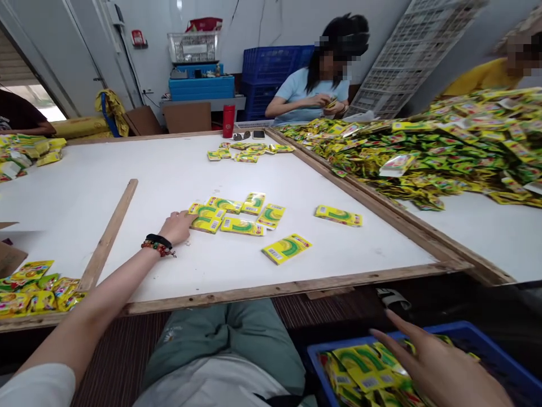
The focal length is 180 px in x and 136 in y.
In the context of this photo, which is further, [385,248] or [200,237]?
[385,248]

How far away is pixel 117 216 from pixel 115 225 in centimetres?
4.1

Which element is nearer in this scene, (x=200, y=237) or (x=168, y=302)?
(x=168, y=302)

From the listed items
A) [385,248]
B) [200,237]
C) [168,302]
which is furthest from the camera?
[385,248]

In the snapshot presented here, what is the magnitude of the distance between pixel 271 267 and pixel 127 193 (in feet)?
1.797

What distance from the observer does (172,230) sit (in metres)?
0.364

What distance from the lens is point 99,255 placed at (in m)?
0.313

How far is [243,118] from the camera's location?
8.232 feet

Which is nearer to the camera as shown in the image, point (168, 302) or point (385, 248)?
point (168, 302)

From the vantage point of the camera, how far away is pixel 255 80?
6.715 feet

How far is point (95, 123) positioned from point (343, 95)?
2161 mm

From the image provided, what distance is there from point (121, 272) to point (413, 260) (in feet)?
2.182

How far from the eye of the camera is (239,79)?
2.499m

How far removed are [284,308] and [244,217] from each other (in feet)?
2.582

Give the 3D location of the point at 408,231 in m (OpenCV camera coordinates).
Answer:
(0.343, 0.101, 0.641)

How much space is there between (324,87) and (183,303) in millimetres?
1582

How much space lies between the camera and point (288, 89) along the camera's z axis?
3.968 feet

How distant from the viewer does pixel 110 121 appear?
1.399 meters

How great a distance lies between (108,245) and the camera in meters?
0.339

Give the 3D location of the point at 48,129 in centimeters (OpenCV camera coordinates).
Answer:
(-142.6, -66.6, 73.8)

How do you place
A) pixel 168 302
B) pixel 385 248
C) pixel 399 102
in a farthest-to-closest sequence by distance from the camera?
pixel 399 102 → pixel 385 248 → pixel 168 302

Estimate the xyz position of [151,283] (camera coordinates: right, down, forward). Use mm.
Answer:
(-246, 232, 318)

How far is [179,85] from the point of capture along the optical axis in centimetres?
168.6
